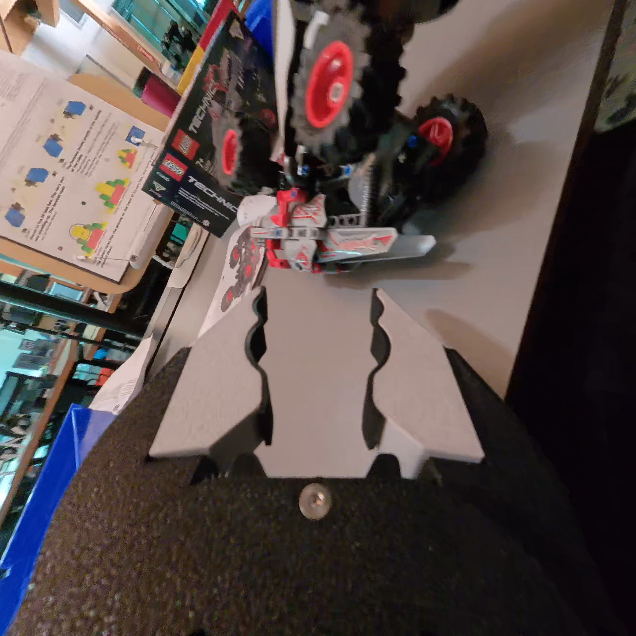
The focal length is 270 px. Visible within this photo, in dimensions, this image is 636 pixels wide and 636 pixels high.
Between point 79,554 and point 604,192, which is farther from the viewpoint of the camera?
point 604,192

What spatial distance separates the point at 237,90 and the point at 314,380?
19.52 inches

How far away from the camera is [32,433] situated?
142.7 cm

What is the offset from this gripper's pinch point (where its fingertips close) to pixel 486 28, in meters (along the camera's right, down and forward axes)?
(0.137, -0.221, 0.065)

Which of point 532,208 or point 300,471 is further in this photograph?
point 300,471

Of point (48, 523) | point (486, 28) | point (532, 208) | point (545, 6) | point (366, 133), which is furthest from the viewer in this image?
point (48, 523)

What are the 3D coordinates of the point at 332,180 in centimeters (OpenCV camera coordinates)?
(1.0, -9.6, 18.6)

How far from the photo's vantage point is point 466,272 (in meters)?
0.16

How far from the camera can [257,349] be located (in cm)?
10.2

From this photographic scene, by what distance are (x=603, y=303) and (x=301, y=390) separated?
185 millimetres

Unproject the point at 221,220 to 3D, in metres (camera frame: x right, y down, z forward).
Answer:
(-0.175, -0.178, 0.484)

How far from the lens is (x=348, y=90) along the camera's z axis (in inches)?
4.58

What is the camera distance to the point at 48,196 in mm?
446

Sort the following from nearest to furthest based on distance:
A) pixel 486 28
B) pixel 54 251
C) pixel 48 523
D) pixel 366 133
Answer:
pixel 366 133, pixel 486 28, pixel 48 523, pixel 54 251

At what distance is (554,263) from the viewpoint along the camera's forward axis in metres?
0.13

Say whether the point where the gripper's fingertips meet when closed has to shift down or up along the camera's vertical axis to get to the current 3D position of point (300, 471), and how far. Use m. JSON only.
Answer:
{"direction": "down", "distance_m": 0.126}

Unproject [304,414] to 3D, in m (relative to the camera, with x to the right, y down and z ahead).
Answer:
(-0.011, 0.076, 0.209)

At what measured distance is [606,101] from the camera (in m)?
0.15

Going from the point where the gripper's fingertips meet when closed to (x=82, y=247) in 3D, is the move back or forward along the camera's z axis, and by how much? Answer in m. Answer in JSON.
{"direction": "forward", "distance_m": 0.306}

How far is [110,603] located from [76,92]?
0.71m

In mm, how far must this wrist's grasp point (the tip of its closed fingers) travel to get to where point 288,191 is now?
96

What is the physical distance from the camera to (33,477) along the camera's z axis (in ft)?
4.80

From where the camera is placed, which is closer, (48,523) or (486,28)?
(486,28)

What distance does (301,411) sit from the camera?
213 mm

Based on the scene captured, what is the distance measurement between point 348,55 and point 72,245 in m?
0.55

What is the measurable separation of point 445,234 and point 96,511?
0.20 metres

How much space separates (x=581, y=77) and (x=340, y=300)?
0.637 ft
